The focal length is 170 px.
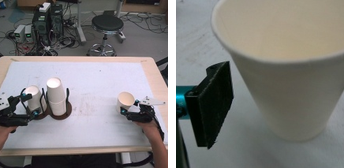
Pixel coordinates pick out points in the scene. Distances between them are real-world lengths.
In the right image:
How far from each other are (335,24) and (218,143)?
0.117 m

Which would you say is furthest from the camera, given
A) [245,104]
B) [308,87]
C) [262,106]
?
[245,104]

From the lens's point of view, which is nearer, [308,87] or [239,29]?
[308,87]

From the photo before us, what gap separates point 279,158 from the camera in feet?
0.393

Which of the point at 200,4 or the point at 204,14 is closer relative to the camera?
the point at 204,14

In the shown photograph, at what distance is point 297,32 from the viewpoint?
0.339ft

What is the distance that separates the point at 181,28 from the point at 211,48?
8.0 centimetres

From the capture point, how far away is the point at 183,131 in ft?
0.474

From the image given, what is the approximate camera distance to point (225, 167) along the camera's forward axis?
12.3cm

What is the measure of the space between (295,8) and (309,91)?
0.065 metres

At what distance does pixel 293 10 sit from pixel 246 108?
88 mm

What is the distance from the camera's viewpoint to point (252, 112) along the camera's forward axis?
0.148 meters

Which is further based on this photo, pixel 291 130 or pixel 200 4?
pixel 200 4

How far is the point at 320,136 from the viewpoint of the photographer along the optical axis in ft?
0.407

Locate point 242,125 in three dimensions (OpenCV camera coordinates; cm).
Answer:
(-1.4, 3.4, 14.2)

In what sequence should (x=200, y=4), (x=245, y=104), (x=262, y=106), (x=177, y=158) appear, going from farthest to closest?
(x=200, y=4)
(x=245, y=104)
(x=262, y=106)
(x=177, y=158)

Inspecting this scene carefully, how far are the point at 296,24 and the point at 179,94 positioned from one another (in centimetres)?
7.4

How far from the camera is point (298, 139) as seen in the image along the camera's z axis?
0.398 ft

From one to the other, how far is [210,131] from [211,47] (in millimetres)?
158

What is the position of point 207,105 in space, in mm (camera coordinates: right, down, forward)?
(-23, 9, 79)

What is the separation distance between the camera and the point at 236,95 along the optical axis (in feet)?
0.536

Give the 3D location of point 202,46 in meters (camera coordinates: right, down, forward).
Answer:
(-0.072, -0.047, 0.224)

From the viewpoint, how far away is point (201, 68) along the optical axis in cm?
19.7
